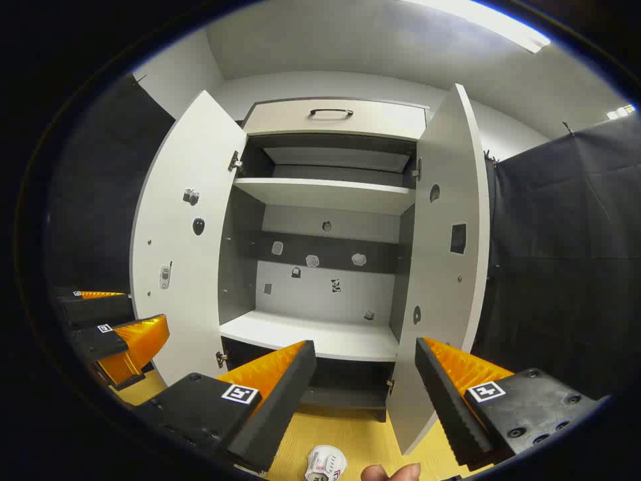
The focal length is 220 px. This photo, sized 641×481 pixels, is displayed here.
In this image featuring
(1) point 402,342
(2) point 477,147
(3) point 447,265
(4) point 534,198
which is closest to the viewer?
(2) point 477,147

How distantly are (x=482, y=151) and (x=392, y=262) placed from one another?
579 millimetres

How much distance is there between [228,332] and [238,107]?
4.768 ft

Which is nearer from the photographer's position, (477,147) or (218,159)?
(477,147)

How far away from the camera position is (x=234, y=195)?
55.4 cm

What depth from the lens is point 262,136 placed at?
0.513 meters

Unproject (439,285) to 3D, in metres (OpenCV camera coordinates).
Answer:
(0.172, 0.076, 0.272)

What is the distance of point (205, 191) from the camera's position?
1.340ft

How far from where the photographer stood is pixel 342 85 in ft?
3.662

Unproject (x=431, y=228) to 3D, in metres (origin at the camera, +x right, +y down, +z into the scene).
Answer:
(0.192, -0.024, 0.337)

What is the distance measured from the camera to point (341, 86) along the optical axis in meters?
1.116

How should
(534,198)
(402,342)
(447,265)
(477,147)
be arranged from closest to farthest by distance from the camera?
(477,147), (447,265), (402,342), (534,198)

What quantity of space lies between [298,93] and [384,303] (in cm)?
149.4

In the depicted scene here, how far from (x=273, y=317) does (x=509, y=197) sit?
135.9 cm

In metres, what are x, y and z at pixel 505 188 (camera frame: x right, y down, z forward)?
(1.057, -0.370, 0.872)

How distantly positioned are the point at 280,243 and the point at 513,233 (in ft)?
3.752

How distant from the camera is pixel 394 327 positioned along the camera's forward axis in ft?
1.920

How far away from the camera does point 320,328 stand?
631mm

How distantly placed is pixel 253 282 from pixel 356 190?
51.9cm

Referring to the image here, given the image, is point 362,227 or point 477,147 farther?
point 362,227

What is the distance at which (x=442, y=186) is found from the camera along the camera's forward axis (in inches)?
11.67

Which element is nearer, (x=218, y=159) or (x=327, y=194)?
(x=218, y=159)

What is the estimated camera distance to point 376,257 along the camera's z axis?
73.4 centimetres
